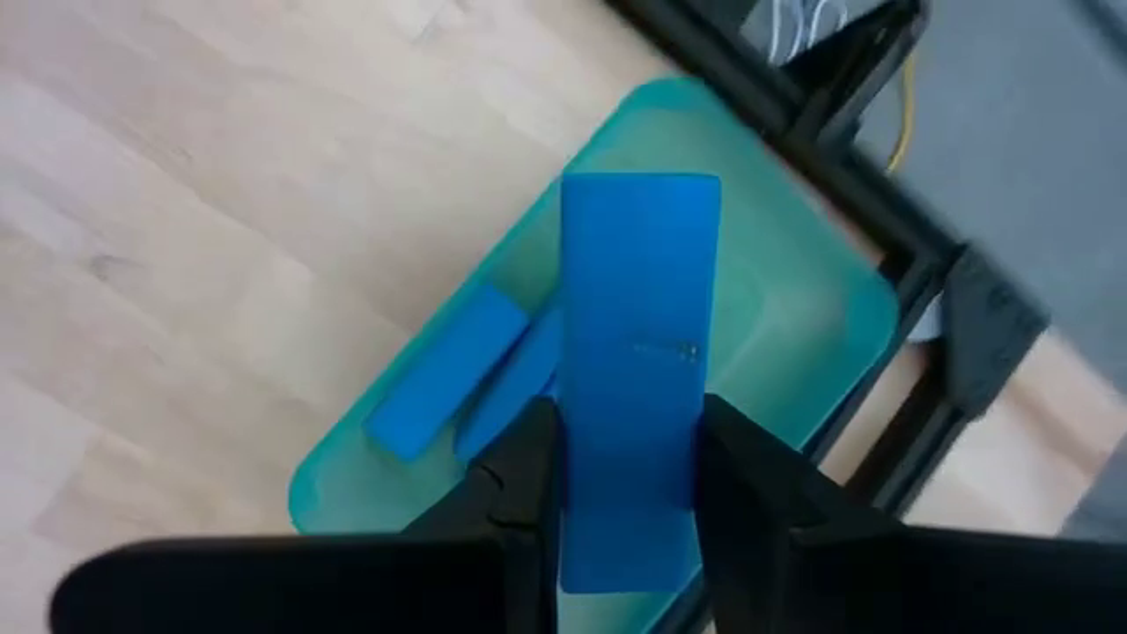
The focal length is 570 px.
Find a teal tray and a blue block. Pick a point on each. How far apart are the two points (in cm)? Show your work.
Teal tray: at (803, 305), depth ≈ 25.5 cm
Blue block: at (640, 219), depth ≈ 7.3 cm
Difference in the image plane ≈ 9.8 cm
Depth difference = 25.5 - 7.3 = 18.2 cm
Straight-line distance = sqrt(difference in the image plane^2 + depth difference^2) = sqrt(9.8^2 + 18.2^2) = 20.7 cm
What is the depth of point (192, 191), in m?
0.21
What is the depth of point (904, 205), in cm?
24.8
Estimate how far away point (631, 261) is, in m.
0.07
